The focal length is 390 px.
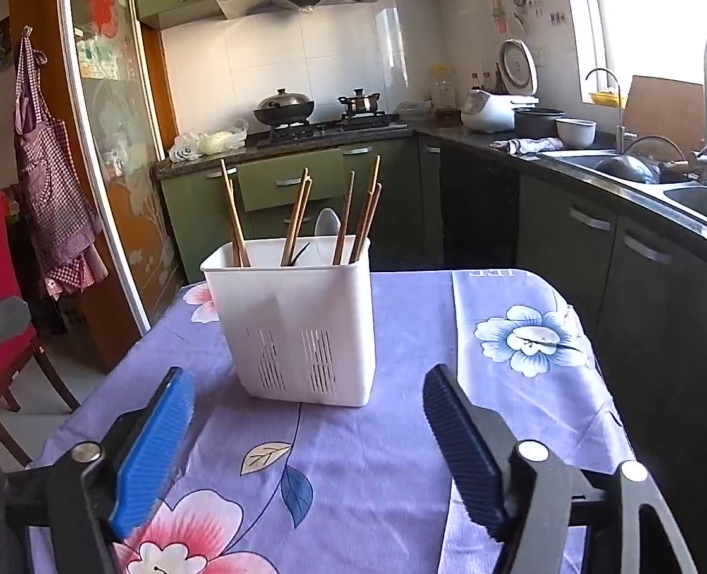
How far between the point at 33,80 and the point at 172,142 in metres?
1.064

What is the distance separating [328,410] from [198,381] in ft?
0.540

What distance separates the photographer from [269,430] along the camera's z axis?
35.2 centimetres

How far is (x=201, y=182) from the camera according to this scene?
5.515 feet

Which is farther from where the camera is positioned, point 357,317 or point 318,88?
point 318,88

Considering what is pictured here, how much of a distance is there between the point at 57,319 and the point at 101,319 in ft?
3.179

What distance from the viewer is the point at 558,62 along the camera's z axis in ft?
4.279

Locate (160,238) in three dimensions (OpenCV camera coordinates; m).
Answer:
(-0.900, -0.228, 1.656)

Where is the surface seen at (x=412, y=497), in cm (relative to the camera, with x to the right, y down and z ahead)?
(5.1, 16.6, 27.5)

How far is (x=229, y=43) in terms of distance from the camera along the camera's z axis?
1863 millimetres

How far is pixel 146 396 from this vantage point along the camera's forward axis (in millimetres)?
401

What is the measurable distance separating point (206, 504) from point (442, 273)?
1.531ft

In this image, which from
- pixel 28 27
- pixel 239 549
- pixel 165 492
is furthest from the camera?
pixel 28 27

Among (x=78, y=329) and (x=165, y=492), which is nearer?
(x=165, y=492)

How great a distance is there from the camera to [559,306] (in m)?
0.481

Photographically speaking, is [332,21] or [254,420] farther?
[332,21]

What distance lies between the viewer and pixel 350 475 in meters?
0.301

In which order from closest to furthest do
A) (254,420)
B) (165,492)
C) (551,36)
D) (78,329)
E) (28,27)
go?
(165,492) < (254,420) < (28,27) < (551,36) < (78,329)

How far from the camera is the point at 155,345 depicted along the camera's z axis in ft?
1.629

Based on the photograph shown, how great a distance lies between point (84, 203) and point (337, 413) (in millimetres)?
1239

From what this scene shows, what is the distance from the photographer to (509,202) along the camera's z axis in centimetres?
110.2

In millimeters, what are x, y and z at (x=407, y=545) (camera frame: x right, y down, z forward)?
(45, 188, 237)

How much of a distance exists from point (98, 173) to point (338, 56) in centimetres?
159.2
